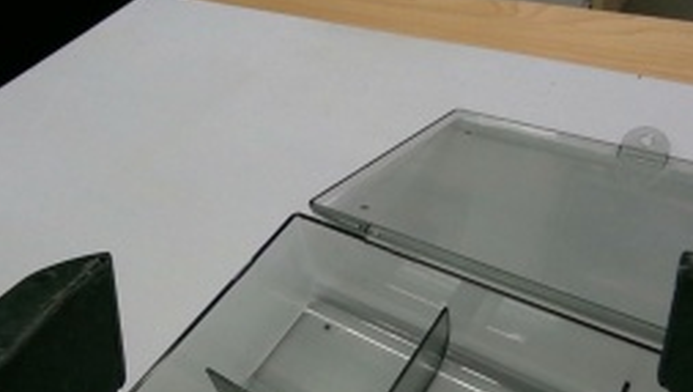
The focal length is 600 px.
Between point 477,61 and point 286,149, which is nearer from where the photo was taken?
point 286,149

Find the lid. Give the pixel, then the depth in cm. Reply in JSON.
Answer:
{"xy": [636, 217], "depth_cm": 24.0}

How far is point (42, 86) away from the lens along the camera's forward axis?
1.416ft

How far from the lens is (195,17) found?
0.46m

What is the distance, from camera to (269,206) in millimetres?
289

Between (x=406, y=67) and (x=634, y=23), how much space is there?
0.15 meters

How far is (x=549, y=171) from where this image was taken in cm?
26.6

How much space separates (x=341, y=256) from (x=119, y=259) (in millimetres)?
126

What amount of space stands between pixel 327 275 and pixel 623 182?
0.434ft

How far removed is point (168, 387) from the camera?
18.4 centimetres

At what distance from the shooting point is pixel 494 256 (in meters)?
0.24

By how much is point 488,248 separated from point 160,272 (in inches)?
5.80

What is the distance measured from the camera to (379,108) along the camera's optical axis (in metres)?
0.33

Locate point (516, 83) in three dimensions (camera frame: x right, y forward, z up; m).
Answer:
(0.090, 0.322, 0.059)

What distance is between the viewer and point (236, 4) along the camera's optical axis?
51.3cm

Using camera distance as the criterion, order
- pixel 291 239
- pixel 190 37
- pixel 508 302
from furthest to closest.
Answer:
pixel 190 37
pixel 291 239
pixel 508 302

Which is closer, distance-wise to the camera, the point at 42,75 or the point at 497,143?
the point at 497,143

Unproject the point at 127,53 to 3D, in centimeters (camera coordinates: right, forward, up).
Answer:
(-16.2, 44.3, 10.5)
